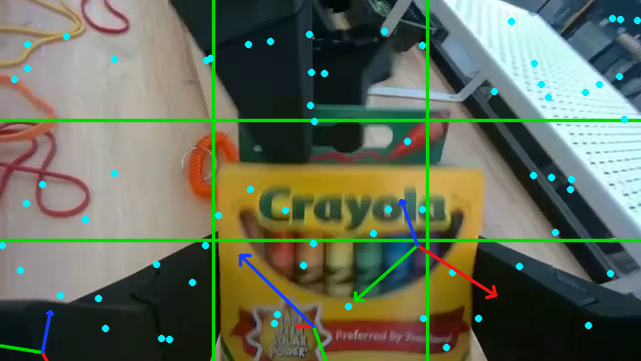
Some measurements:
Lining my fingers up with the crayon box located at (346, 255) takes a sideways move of 0.3 cm to the left.
